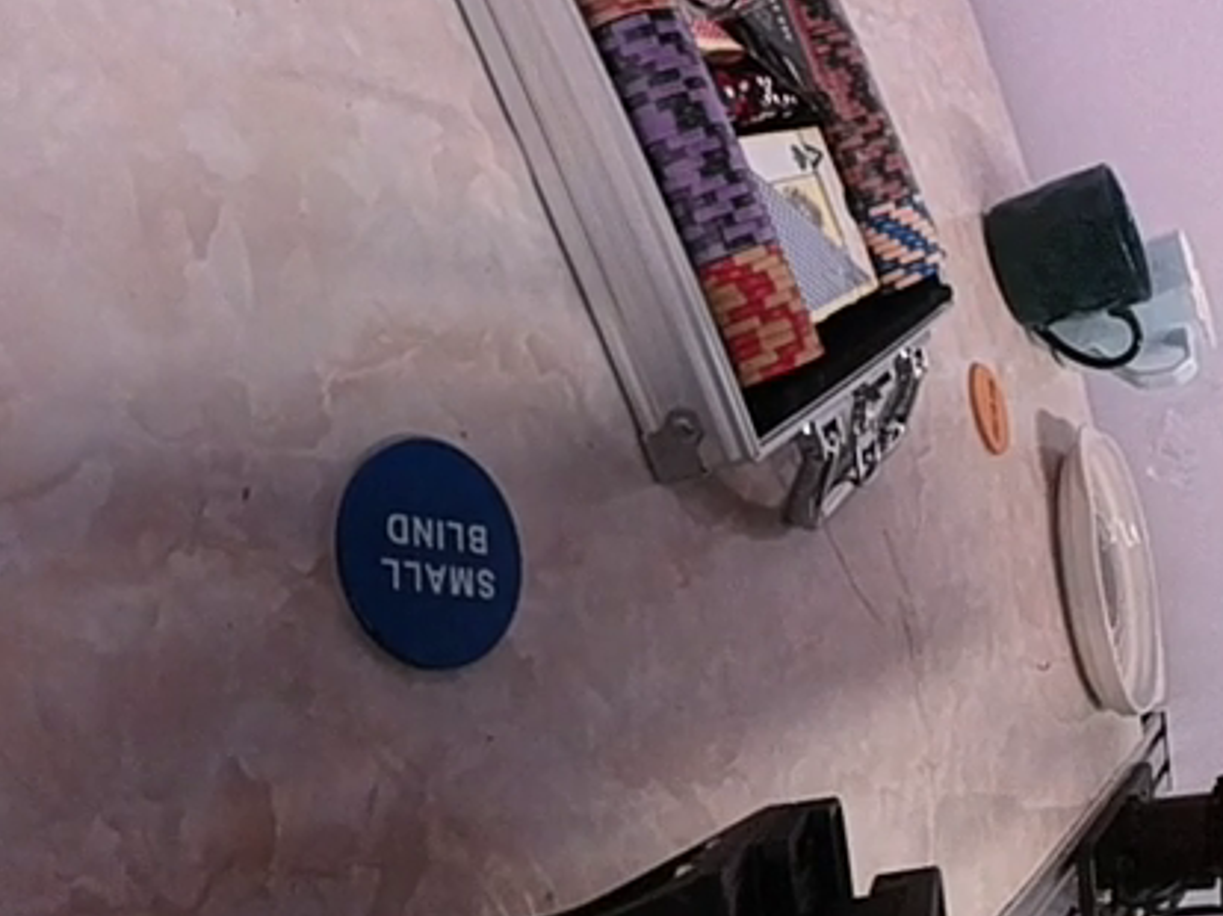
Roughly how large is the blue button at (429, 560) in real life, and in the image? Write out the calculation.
Physical size: about 4.9 cm
Endpoints: (429, 438), (429, 669)
Apparent size = 669 - 438 = 231 px
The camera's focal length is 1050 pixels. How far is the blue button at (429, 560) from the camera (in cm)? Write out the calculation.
Depth = focal length * physical size / apparent size = 1050 * 4.9 / 231 = 22.3 cm
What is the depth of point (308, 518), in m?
0.201
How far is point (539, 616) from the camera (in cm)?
24.1
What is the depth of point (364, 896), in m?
0.192
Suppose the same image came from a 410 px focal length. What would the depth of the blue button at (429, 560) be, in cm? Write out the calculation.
Depth = focal length * physical size / apparent size = 410 * 4.9 / 231 = 8.7 cm
